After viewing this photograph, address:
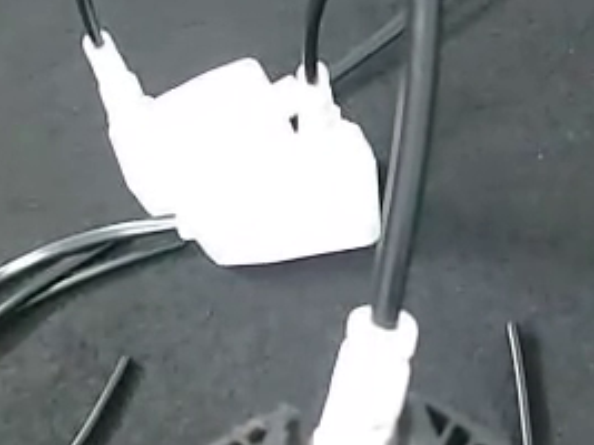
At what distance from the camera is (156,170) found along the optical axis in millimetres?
286

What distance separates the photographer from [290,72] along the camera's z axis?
0.316 meters

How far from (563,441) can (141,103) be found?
0.143 metres

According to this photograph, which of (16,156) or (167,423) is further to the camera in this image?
(16,156)

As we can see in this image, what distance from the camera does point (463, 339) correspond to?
9.82 inches

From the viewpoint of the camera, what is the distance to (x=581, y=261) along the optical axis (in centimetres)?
24.9

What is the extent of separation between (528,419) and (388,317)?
0.118 m

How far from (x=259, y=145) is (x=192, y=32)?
0.225 feet

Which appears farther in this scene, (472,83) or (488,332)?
(472,83)

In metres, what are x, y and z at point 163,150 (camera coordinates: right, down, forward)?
(-0.037, -0.020, 0.285)

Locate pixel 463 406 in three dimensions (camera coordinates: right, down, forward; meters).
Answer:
(0.040, 0.045, 0.240)

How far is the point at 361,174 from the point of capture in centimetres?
26.0

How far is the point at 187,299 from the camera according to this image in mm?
286

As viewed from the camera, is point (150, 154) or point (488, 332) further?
point (150, 154)

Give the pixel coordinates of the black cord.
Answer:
[423, 36]

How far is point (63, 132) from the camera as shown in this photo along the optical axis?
0.336 metres

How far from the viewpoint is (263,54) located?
0.324 metres

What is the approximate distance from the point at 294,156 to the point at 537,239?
2.62 inches
